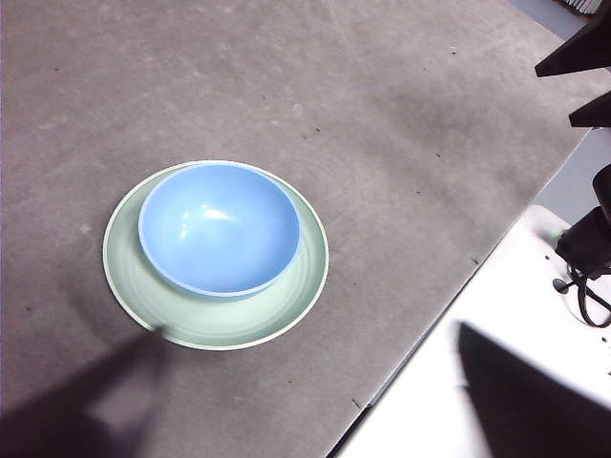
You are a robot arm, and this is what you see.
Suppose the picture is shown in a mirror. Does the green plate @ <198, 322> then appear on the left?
no
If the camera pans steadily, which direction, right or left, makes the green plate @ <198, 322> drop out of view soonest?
right
